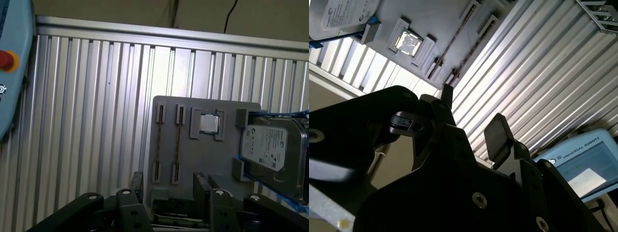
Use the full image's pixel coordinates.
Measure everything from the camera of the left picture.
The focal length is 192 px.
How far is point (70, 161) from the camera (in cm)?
36.9
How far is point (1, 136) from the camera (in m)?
0.334
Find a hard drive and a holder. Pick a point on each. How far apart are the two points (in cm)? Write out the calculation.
Hard drive: pixel (271, 145), depth ≈ 27.1 cm
Holder: pixel (212, 154), depth ≈ 36.2 cm
Difference across the image ≈ 6.5 cm
Depth difference = 36.2 - 27.1 = 9.1 cm
Distance = √(difference across the image² + depth difference²) = √(6.5² + 9.1²) = 11.2 cm
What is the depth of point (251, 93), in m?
0.368
